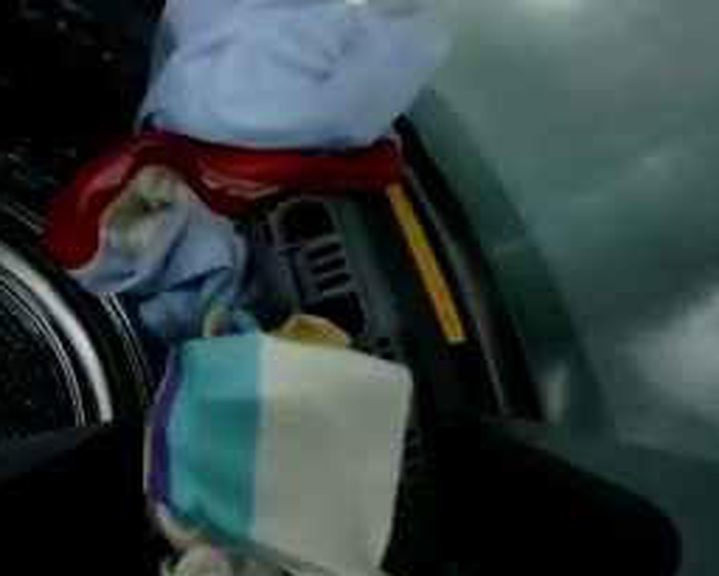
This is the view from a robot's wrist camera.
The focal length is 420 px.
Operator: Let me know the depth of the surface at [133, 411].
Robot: The distance between the lens and the surface at [133, 411] is 482 mm.
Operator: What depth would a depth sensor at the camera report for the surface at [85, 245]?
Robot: The distance between the camera and the surface at [85, 245] comes out to 162 mm.
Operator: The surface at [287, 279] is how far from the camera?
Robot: The estimated depth of the surface at [287, 279] from the camera is 194 mm.
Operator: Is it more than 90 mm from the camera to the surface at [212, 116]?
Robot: Yes
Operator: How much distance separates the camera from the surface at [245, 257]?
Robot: The surface at [245, 257] sits 202 mm from the camera.
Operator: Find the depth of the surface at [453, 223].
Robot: Along the camera's viewing axis, the surface at [453, 223] is 257 mm out.
